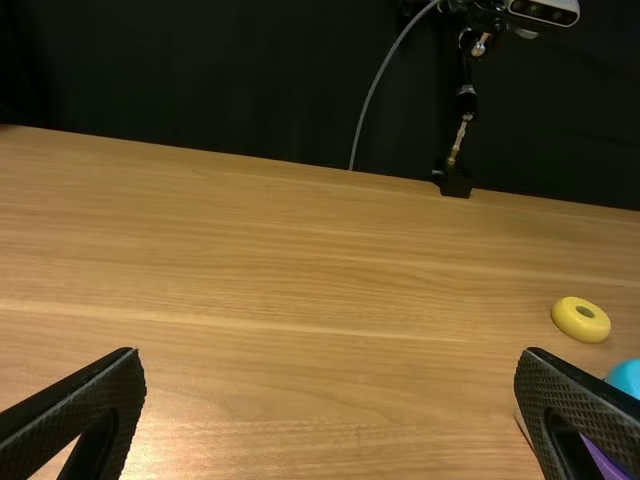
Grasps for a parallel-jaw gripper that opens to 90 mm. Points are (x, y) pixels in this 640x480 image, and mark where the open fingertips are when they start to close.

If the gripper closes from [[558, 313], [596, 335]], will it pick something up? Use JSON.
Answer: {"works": false, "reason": "too_narrow"}

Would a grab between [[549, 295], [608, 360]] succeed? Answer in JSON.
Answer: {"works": true}

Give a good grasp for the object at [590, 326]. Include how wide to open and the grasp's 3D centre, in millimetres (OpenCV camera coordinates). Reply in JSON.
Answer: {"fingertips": [[541, 303], [616, 347]], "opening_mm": 70, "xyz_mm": [244, 83, 373]}

